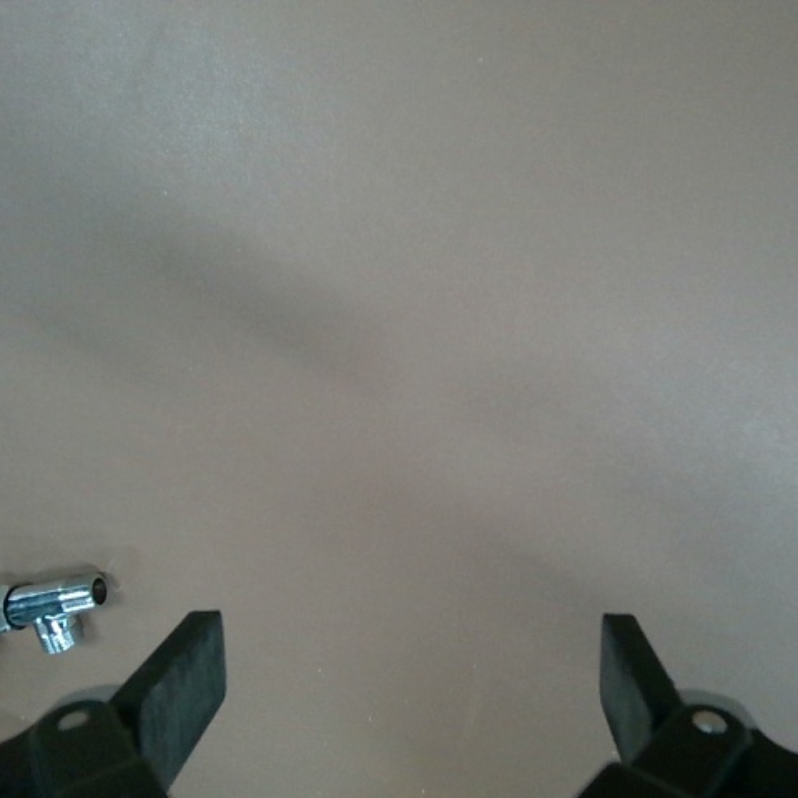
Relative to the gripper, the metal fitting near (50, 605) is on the left.
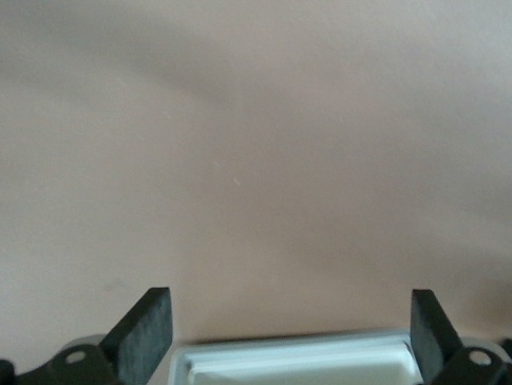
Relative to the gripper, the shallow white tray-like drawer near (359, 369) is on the right.
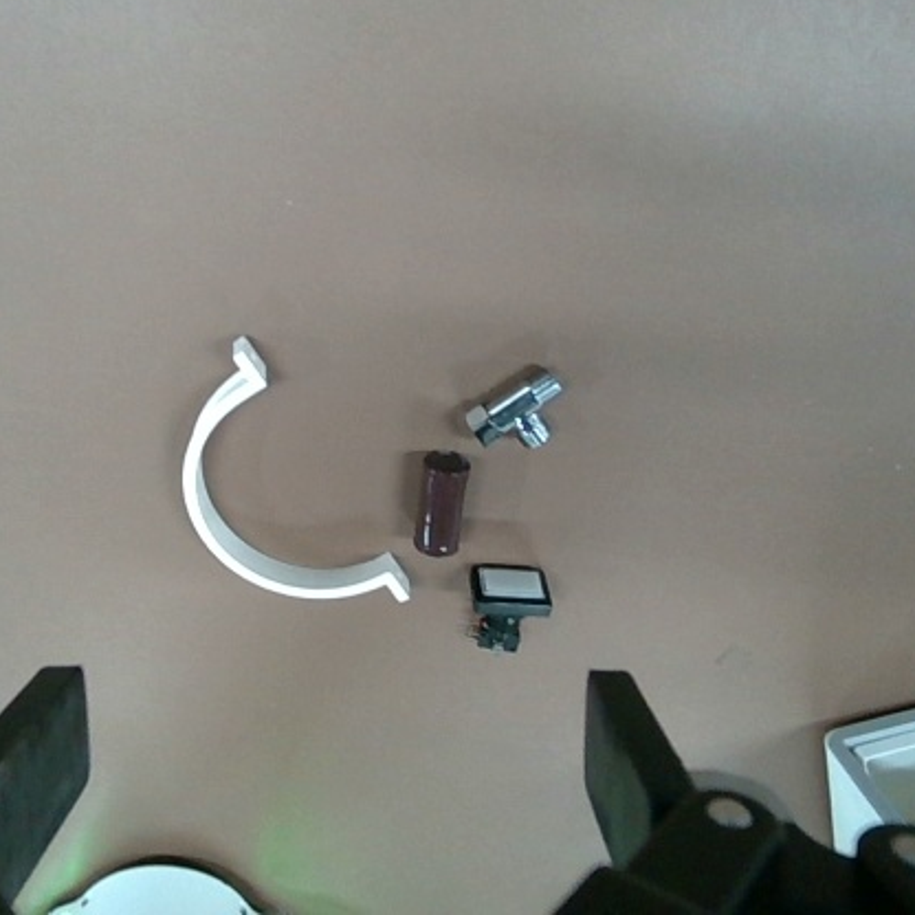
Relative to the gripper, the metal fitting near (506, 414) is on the right.
